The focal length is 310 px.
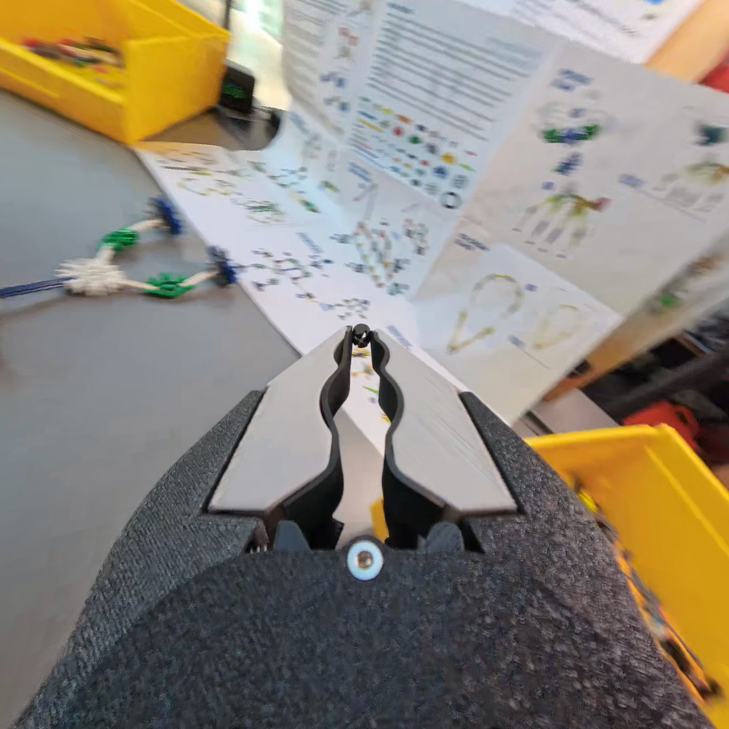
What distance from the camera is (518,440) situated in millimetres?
80

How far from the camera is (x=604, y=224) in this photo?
266 mm

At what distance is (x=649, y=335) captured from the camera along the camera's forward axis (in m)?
0.311

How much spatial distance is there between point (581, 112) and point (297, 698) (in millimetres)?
380

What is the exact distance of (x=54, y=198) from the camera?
281 mm

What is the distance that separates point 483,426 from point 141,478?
20.1 cm

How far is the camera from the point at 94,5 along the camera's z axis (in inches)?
18.39

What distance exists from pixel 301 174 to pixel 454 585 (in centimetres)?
56.1

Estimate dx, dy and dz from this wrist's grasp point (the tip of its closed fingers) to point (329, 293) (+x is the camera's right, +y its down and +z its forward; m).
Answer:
(-0.042, -0.070, 0.213)

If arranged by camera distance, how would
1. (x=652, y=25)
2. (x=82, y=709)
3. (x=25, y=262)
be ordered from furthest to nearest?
(x=652, y=25) > (x=25, y=262) > (x=82, y=709)

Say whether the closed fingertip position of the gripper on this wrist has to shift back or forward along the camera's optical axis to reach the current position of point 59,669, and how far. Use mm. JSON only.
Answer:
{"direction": "back", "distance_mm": 108}

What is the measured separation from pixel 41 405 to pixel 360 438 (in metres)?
0.212

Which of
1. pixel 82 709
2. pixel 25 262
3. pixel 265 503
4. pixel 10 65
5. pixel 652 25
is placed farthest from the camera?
pixel 10 65

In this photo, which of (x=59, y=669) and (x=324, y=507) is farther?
(x=324, y=507)

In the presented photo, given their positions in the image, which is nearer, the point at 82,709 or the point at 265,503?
the point at 82,709

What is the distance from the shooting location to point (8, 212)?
0.831 feet

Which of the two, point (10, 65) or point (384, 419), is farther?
point (10, 65)

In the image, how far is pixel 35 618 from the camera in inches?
5.41

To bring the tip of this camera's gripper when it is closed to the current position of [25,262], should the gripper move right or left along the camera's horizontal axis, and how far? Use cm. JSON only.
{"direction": "left", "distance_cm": 25.9}

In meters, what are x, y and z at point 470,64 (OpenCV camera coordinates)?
(0.098, -0.277, 0.282)

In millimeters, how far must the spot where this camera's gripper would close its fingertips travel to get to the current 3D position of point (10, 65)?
492

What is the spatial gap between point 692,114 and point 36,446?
0.481 meters

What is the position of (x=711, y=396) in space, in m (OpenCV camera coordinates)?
(1.697, 0.155, 1.497)

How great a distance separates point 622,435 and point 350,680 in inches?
11.74

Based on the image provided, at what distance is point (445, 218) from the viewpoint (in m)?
0.337

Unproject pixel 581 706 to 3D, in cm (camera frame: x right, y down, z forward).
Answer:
(2.7, 4.3, 3.8)

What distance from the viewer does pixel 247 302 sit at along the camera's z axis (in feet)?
0.997
